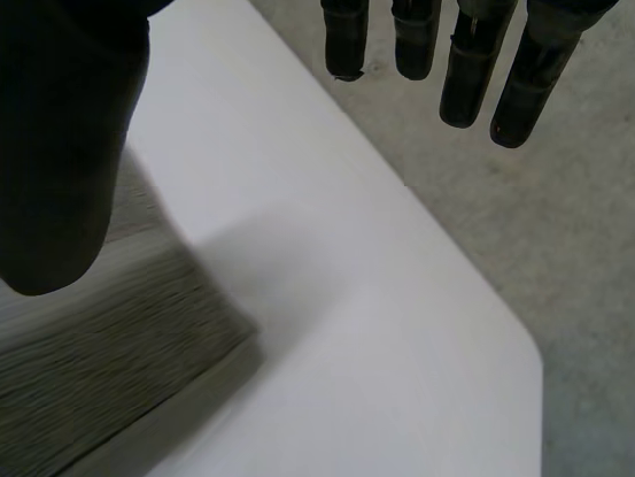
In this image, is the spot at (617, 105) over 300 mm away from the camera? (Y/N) Y
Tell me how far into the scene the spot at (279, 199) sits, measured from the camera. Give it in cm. 40.8 cm
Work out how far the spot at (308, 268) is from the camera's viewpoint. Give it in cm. 38.1 cm
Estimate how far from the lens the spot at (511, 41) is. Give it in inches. 20.3 in
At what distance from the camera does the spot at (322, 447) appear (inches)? 11.3 in
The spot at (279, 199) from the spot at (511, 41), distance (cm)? 34.0 cm
